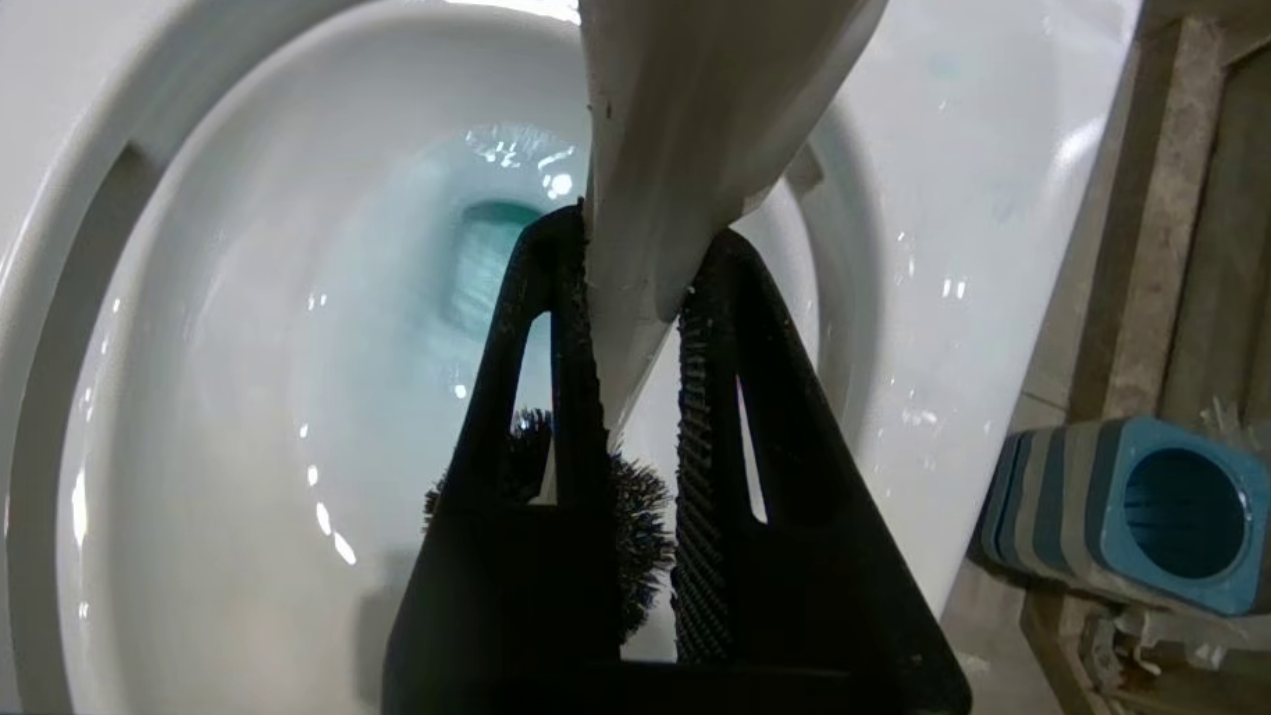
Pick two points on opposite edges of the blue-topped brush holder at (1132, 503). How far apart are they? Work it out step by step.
Actual span: about 11.4 cm
Edges: (1108, 594), (1155, 420)
Span in the image = sqrt((1155 - 1108)^2 + (594 - 420)^2) = 180 px
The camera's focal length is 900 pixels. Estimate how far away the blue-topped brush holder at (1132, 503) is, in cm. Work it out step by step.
Distance from the camera = focal length * actual span / span in the image = 900 * 11.4 / 180 = 57.0 cm
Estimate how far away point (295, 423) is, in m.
0.42
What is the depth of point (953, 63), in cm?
33.5
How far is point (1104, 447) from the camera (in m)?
0.58
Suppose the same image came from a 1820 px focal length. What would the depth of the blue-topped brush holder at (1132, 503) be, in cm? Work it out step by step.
Distance from the camera = focal length * actual span / span in the image = 1820 * 11.4 / 180 = 115.3 cm
